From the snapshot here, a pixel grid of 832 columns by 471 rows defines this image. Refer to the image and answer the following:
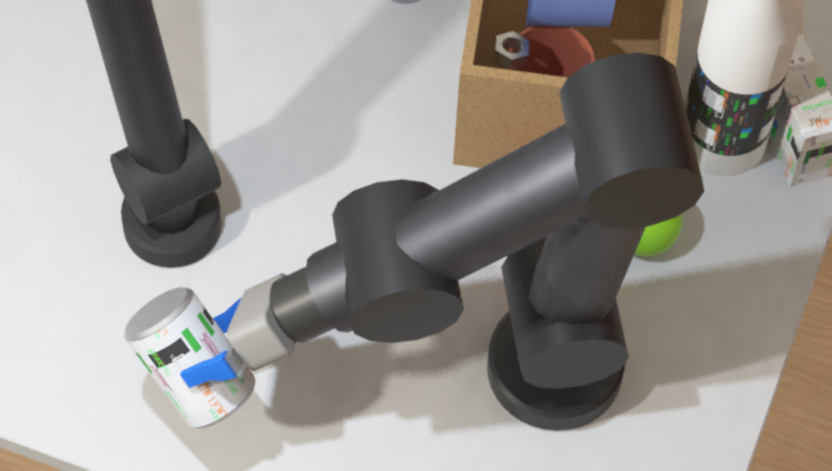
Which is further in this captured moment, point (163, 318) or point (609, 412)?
point (609, 412)

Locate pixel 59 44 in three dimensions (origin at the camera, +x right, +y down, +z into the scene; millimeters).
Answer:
(-363, -194, 2569)

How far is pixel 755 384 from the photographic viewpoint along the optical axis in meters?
2.405

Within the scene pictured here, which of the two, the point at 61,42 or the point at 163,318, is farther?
the point at 61,42

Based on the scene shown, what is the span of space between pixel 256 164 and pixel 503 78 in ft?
0.955

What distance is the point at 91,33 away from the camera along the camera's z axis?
2576 mm

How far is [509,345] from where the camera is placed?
237.9 cm

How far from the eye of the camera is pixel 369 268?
212.8cm

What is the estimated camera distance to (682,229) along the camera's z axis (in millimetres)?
2484

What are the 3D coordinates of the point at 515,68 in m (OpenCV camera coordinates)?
(0.097, -0.163, 2.452)

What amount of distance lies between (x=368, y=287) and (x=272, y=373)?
30.6cm

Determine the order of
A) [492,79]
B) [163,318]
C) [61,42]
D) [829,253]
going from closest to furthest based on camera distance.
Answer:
[163,318]
[492,79]
[61,42]
[829,253]

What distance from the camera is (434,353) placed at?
7.914 ft

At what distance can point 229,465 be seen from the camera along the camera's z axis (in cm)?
235.2

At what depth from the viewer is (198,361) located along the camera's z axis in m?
2.227

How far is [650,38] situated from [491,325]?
1.209 feet

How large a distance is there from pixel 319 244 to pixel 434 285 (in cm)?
36.5
